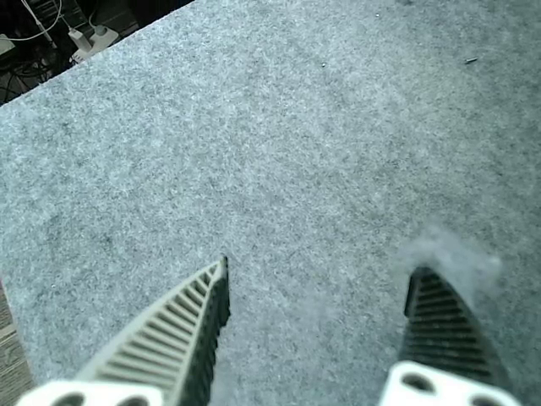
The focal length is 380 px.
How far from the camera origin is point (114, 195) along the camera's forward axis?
240 mm

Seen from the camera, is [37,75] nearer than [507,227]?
No

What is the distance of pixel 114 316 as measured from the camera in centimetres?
22.4

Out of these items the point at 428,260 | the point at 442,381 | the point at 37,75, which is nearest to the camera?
the point at 442,381

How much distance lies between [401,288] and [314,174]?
0.08m

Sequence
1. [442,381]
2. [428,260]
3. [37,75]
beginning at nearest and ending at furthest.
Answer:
[442,381], [428,260], [37,75]

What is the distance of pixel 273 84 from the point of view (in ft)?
0.82

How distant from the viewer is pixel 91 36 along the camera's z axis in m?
1.20

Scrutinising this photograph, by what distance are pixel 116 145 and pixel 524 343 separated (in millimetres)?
266

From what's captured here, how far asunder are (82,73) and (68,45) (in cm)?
110.0

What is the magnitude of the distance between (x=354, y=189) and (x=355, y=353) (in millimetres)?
92

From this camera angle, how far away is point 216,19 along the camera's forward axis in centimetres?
26.5

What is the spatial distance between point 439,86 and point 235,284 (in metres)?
0.17

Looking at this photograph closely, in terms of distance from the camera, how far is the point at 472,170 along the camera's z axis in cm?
22.5

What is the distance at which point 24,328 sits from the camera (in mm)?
226

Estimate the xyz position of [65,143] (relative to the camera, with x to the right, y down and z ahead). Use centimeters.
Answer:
(-13.0, -3.8, 25.4)

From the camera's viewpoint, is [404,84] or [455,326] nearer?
[455,326]

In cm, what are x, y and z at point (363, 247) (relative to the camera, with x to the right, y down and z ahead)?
(5.8, 2.7, 22.1)

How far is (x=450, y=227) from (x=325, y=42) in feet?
0.46

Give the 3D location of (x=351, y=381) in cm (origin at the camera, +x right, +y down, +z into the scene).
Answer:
(4.8, 9.7, 20.9)

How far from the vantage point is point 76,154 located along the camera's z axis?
25.1 centimetres

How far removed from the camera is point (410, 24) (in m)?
0.25

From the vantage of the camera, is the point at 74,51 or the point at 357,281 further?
the point at 74,51
